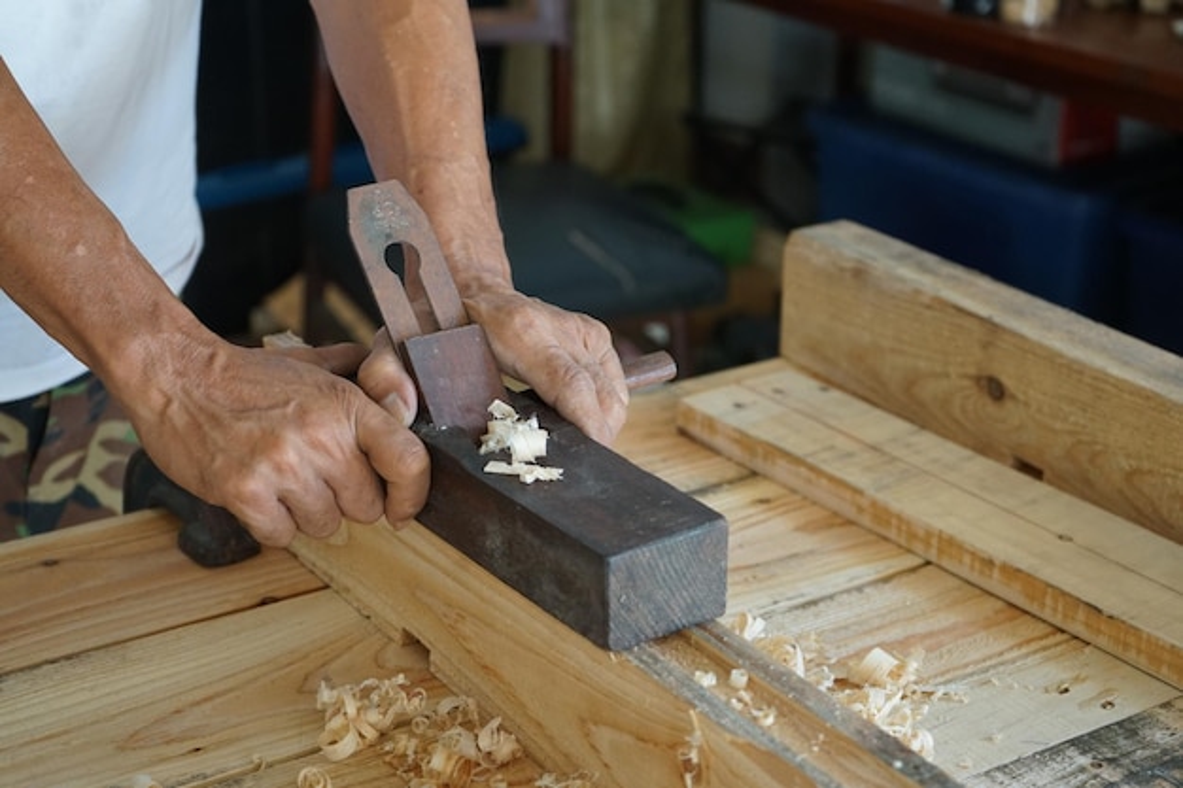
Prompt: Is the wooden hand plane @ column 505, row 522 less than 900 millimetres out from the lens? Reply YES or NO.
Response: NO

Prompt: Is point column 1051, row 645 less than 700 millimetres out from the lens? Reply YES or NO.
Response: NO

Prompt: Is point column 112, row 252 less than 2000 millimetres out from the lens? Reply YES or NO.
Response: YES

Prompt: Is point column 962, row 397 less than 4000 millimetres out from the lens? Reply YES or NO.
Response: YES

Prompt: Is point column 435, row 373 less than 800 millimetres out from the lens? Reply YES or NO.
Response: NO

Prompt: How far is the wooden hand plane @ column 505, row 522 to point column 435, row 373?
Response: 10.6 centimetres

